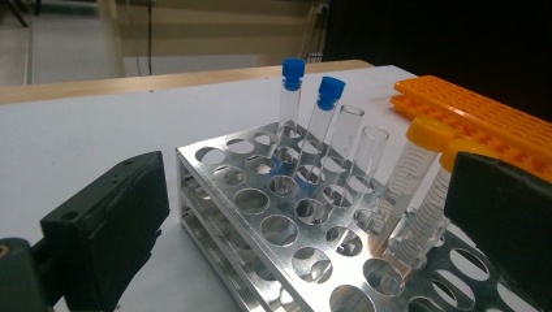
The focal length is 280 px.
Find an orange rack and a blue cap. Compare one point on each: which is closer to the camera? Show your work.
Orange rack: pixel (516, 133), depth ≈ 36.1 cm
Blue cap: pixel (332, 86), depth ≈ 18.2 cm
Depths: 18.2 < 36.1
Closer: blue cap
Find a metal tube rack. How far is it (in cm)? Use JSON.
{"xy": [290, 238], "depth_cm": 14.0}
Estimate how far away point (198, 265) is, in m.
0.20
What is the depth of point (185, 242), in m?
0.21
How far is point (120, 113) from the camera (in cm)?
34.0
